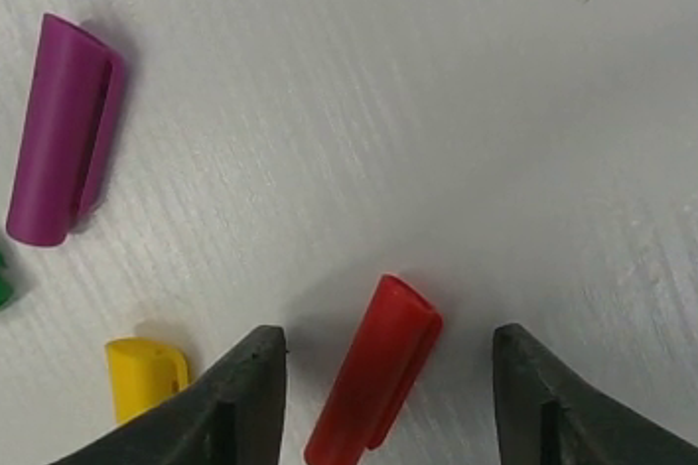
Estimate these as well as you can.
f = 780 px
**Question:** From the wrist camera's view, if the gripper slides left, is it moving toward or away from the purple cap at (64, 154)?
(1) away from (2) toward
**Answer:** (2)

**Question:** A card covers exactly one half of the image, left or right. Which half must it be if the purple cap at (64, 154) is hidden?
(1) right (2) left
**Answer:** (2)

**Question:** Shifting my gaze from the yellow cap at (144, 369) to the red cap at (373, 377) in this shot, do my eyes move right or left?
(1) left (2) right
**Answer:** (2)

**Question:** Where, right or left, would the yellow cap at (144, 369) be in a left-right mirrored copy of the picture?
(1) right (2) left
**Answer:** (1)

